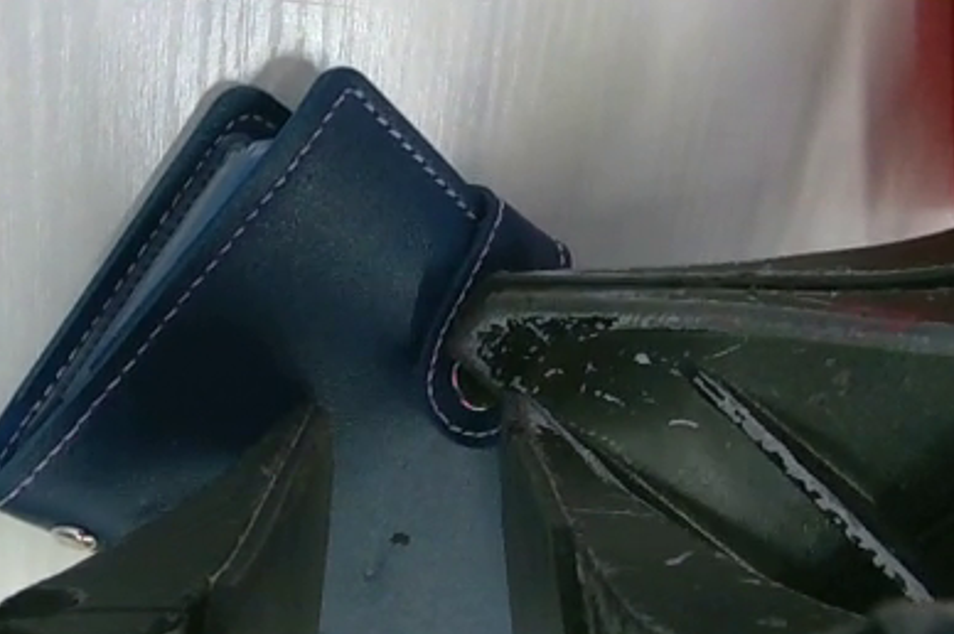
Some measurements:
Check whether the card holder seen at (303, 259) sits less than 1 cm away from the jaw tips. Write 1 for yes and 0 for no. 0
